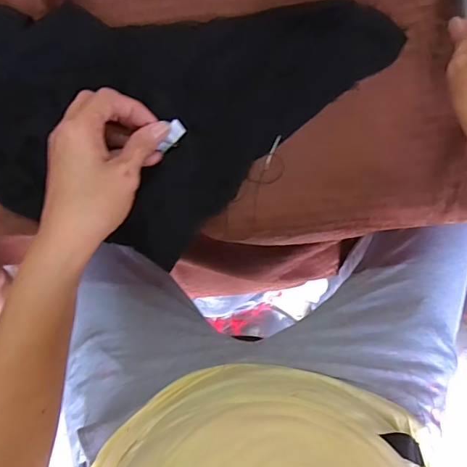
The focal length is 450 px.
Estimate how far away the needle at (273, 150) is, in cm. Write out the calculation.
Edges: (280, 135), (263, 170)
Real size ~ 3.7 cm
Size in pixels = sqrt((280 - 263)**2 + (170 - 135)**2) = 39 px
Distance = focal length * real size / size in pixels = 450 * 3.7 / 39 = 42.7 cm
